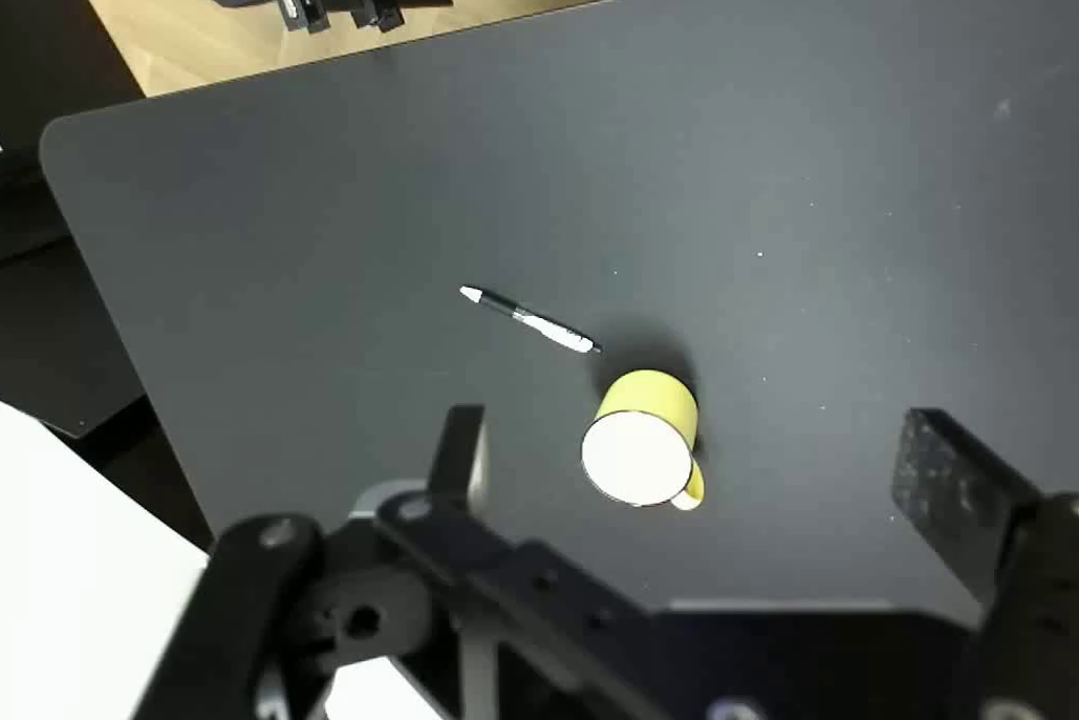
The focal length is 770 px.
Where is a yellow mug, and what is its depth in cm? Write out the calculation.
Position in the image: (640, 464)
Endpoints: (642, 371), (642, 505)
Span in pixels = 505 − 371 = 134 px
True span ≈ 11.8 cm
Depth = focal length × true span ÷ span in pixels = 770 × 11.8 ÷ 134 = 67.8 cm
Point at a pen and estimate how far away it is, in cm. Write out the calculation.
Position in the image: (575, 340)
Endpoints: (462, 287), (597, 351)
Span in pixels = √((597 − 462)² + (351 − 287)²) = 149 px
True span ≈ 13.9 cm
Depth = focal length × true span ÷ span in pixels = 770 × 13.9 ÷ 149 = 71.8 cm
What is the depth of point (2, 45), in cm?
139.9
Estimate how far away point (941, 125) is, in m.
0.557
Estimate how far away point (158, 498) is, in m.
1.476
